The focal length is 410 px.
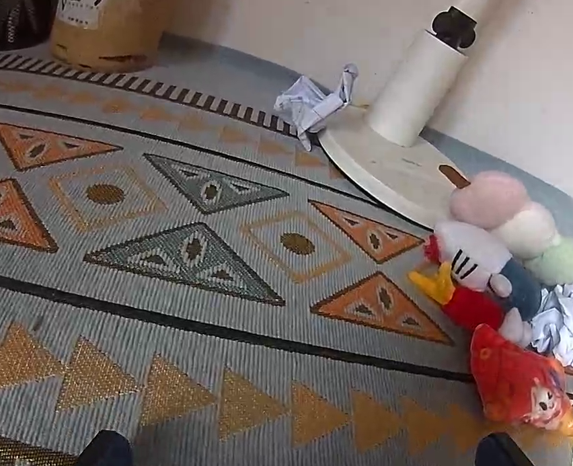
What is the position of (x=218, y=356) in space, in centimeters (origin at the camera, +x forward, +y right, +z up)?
(14.7, -2.5, -4.5)

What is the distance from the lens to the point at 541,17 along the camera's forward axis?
33.3 centimetres

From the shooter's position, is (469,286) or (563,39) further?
(563,39)

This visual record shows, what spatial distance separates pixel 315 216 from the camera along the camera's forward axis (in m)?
0.241

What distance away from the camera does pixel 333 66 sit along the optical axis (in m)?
0.387

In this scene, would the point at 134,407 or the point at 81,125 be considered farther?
the point at 81,125

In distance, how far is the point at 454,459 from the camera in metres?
0.149

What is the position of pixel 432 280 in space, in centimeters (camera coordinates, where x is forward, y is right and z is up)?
(22.7, 8.4, -2.5)

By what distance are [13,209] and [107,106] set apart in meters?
0.117

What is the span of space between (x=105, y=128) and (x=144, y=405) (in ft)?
0.574

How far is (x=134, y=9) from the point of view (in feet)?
0.859

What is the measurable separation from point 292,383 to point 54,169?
158 millimetres

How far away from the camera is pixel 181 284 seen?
165 millimetres

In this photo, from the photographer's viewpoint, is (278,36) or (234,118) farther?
(278,36)

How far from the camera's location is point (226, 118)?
0.294m

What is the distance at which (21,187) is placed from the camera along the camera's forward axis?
169mm

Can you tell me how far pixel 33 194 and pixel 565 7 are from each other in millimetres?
492

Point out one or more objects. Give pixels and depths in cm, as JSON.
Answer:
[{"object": "toys", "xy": [479, 270], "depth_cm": 22.0}, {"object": "pouch", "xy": [519, 381], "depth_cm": 17.2}]
